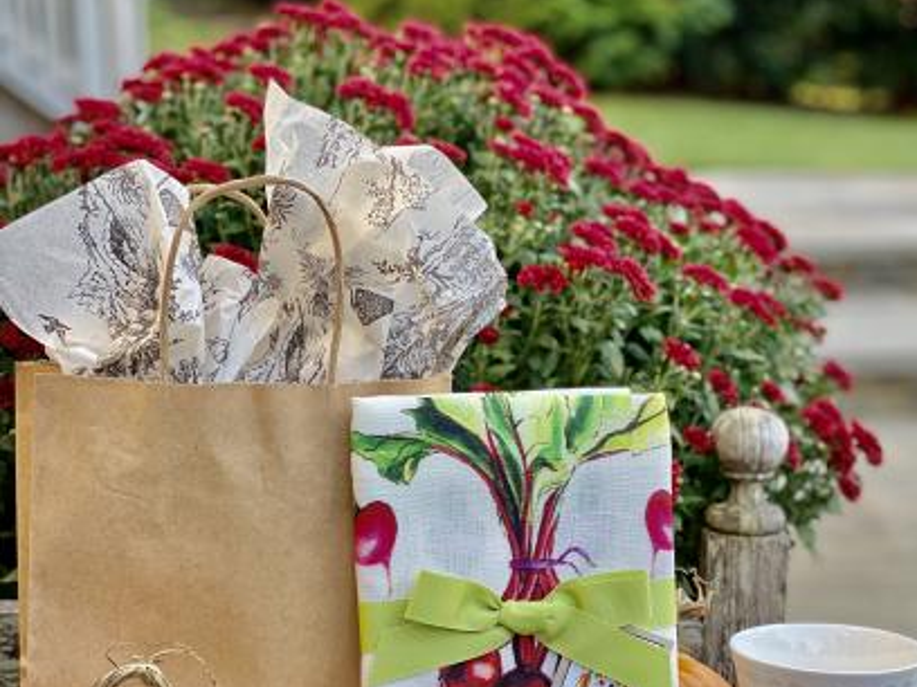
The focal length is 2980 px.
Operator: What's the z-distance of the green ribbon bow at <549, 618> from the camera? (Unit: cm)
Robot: 128 centimetres
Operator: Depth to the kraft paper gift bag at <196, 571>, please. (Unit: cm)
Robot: 126 centimetres
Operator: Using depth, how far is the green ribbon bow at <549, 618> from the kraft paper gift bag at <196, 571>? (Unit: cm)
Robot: 15 centimetres
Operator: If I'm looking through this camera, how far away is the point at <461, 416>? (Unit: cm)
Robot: 127 centimetres
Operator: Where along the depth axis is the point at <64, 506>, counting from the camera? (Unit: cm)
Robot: 125 centimetres
